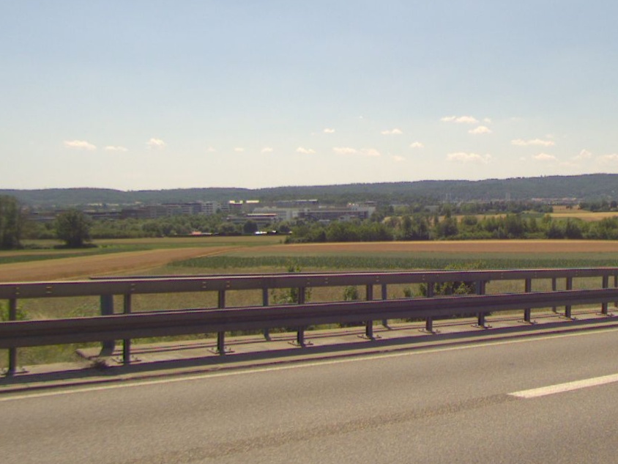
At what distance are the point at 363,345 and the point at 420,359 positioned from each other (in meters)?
1.42

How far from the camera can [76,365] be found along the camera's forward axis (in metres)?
9.73

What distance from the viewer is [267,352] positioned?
10.7 meters

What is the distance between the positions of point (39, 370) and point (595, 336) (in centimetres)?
890

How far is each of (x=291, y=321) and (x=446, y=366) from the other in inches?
101

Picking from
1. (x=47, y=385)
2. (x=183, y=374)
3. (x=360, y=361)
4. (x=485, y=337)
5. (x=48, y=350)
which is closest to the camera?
(x=47, y=385)

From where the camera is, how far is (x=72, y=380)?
892 cm

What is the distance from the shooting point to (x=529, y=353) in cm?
1043

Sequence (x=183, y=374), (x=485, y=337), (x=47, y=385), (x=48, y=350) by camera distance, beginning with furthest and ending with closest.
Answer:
(x=485, y=337), (x=48, y=350), (x=183, y=374), (x=47, y=385)

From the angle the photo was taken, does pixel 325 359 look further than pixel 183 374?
Yes

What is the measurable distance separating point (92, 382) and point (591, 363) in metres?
6.34

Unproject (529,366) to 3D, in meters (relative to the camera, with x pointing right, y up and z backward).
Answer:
(2.93, -1.72, -9.27)

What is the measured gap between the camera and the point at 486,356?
1027 cm

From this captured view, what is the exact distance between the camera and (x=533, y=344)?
11719 millimetres

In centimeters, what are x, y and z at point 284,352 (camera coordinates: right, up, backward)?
(-32, -169, -1072)

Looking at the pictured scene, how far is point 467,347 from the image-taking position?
11332 mm

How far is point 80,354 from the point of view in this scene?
34.7 ft

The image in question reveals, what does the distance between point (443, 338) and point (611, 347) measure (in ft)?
9.11

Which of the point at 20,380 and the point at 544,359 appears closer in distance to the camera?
the point at 20,380

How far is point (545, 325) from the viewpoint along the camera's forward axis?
536 inches

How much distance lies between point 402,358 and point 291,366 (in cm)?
163

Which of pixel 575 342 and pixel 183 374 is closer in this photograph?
pixel 183 374

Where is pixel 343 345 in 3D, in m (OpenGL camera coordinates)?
(0.56, -1.70, -11.31)
